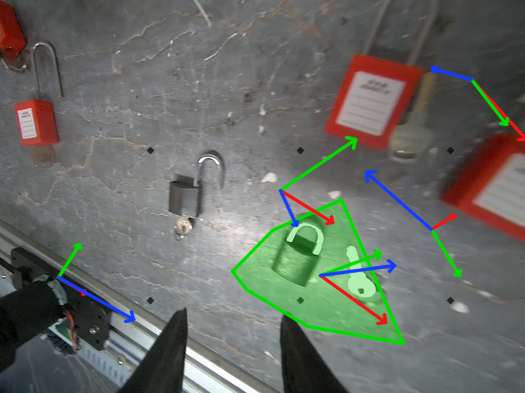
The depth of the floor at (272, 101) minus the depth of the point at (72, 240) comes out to -0.09 m.
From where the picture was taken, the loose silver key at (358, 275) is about 0.19 m away.
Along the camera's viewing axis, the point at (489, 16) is 0.15 m out.
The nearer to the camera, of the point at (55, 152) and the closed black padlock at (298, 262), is the closed black padlock at (298, 262).
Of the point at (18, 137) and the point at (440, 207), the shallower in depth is the point at (440, 207).
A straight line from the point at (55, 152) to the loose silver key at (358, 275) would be 0.36 m long.
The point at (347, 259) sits 0.19 m from the camera.
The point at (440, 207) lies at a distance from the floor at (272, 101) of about 0.14 m.
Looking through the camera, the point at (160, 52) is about 0.19 m away.
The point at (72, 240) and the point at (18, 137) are 0.15 m apart.
